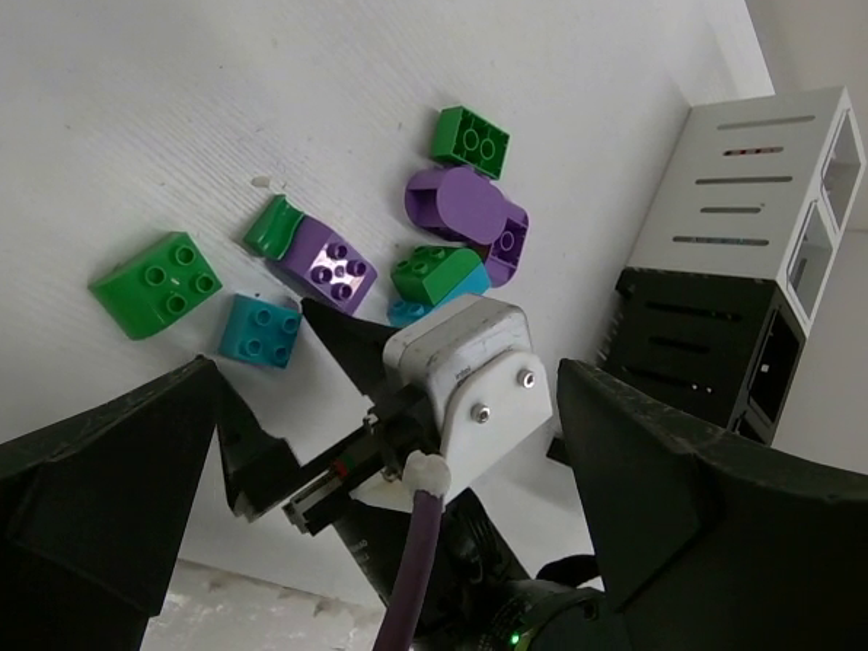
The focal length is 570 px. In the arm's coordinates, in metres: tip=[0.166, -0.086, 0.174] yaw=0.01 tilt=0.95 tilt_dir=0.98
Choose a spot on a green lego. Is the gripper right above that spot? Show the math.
Green lego: at (150, 290)
Spot straight below the gripper: (193, 307)
Offset right in the picture ≈ -0.018 m
Offset up in the picture ≈ 0.009 m
Picture right, in the arm's axes = (cos(yaw), sin(yaw)) = (cos(0.01), sin(0.01)) = (1.000, 0.010)
Picture up, in the arm's axes = (-sin(yaw), cos(yaw)) = (-0.010, 1.000)
Move = offset right × picture right + offset up × picture up = -0.018 × (1.000, 0.010) + 0.009 × (-0.010, 1.000) = (-0.018, 0.009) m
Goal = tip + move = (0.166, -0.086) + (-0.018, 0.009) = (0.148, -0.077) m
Length of the move = √((-0.018)² + 0.009²) = 0.02012 m
Lined up (within 0.02 m)? 0.02012 ≥ 0.02, so no
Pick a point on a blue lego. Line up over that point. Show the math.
Blue lego: at (261, 331)
Spot straight below the gripper: (193, 307)
Offset right in the picture ≈ 0.035 m
Offset up in the picture ≈ -0.015 m
Picture right, in the arm's axes = (cos(yaw), sin(yaw)) = (cos(0.01), sin(0.01)) = (1.000, 0.010)
Picture up, in the arm's axes = (-sin(yaw), cos(yaw)) = (-0.010, 1.000)
Move = offset right × picture right + offset up × picture up = 0.035 × (1.000, 0.010) + (-0.015) × (-0.010, 1.000) = (0.035, -0.015) m
Goal = tip + move = (0.166, -0.086) + (0.035, -0.015) = (0.201, -0.101) m
Length of the move = √(0.035² + (-0.015)²) = 0.038 m
Lined up before moving (within 0.02 m)? 0.038 ≥ 0.02, so no
